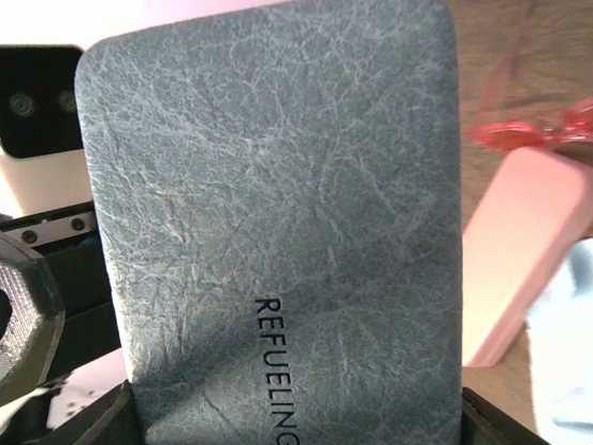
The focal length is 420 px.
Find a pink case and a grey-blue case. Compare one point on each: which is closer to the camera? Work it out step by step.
Pink case: pixel (543, 199), depth: about 27.2 cm
Grey-blue case: pixel (273, 145), depth: about 6.9 cm
Compare the depths: 6.9 < 27.2
Closer to the camera: grey-blue case
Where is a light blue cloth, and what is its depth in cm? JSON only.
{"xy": [581, 321], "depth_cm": 26.5}
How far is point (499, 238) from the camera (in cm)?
30.1
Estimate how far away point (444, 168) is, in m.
0.067
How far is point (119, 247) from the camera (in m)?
0.076
